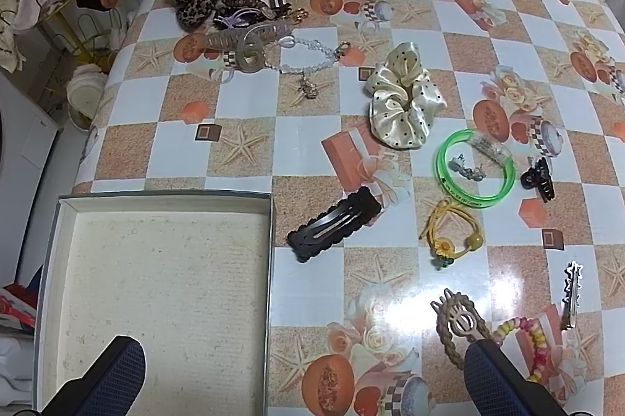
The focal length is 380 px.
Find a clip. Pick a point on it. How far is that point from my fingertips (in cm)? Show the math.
Where the fingertips would meet: at (301, 329), depth ≈ 13.1 cm
Clip: at (358, 208), depth ≈ 32.1 cm
Forward = object depth - fingertip depth = 32.1 - 13.1 = 19.0 cm
Right of the fingertips ≈ 4.7 cm
Down from the fingertips ≈ -5.4 cm
Straight-line distance = √(forward² + right² + down²) = √(19.0² + 4.7² + (-5.4)²) = 20.3 cm
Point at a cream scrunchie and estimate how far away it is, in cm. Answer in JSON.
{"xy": [406, 102], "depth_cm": 33.8}
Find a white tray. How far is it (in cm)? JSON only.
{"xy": [169, 270], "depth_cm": 31.5}
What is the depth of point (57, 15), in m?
0.74
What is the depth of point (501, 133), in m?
0.34
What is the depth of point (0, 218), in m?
0.81
